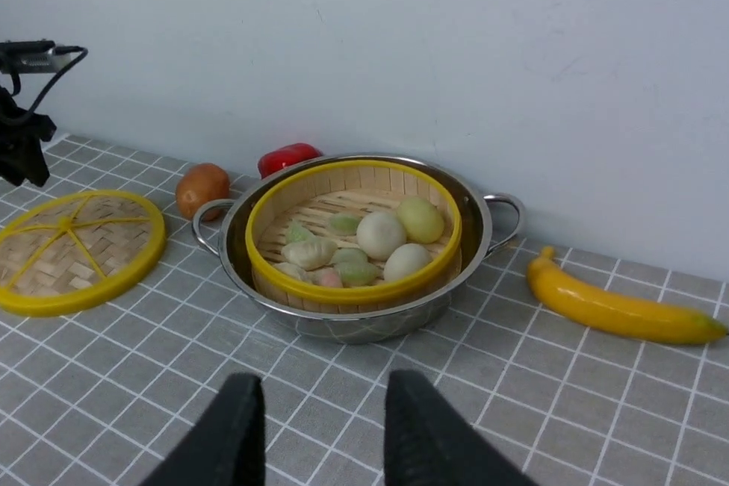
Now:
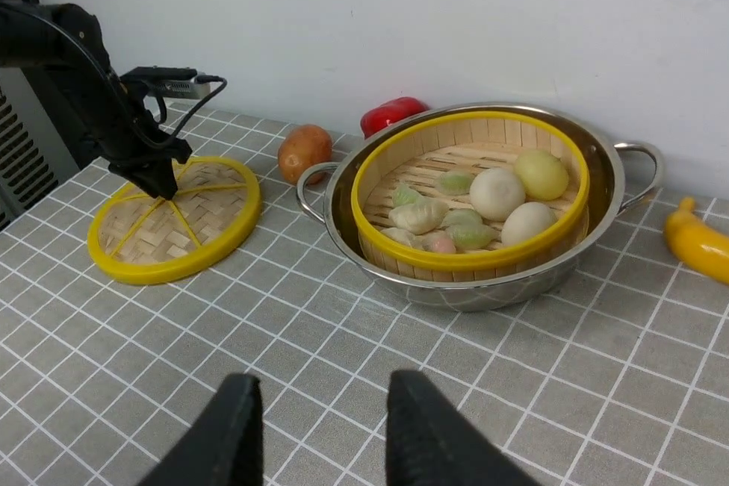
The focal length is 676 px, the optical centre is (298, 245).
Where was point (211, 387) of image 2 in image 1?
[96, 417]
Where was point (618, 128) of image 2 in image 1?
[487, 181]
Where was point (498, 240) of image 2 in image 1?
[381, 277]
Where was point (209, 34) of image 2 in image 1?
[113, 70]
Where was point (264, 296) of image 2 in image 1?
[156, 327]
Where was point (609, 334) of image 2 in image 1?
[477, 366]
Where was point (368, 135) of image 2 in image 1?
[264, 176]
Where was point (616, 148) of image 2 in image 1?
[485, 199]
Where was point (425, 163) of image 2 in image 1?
[317, 205]
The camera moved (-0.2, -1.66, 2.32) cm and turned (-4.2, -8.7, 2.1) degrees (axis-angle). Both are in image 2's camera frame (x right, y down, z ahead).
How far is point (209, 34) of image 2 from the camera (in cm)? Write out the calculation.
Match in image 1: (113, 70)
Lens distortion: small
Corrected for the turn = (113, 70) rotated by (4.2, 8.7, -2.1) degrees = (210, 27)
Parallax in y = 27 - 34 = -7 px, too small to triangulate
Depth by eye ≈ 93.7 cm
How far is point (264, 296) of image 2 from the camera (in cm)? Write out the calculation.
Match in image 1: (156, 327)
Lens distortion: small
Corrected for the turn = (156, 327) rotated by (4.2, 8.7, -2.1) degrees = (263, 279)
Parallax in y = 279 - 296 = -17 px
Pixels from centre = 279 - 245 = 34 px
Depth = (focal length · move down - pixels from centre · move ahead) / parallax = (676 · (-1.66) - 34 · 2.32) / (-17) = (-1122.16 - 78.88) / (-17) = -1201.04 / (-17) = 70.6 cm
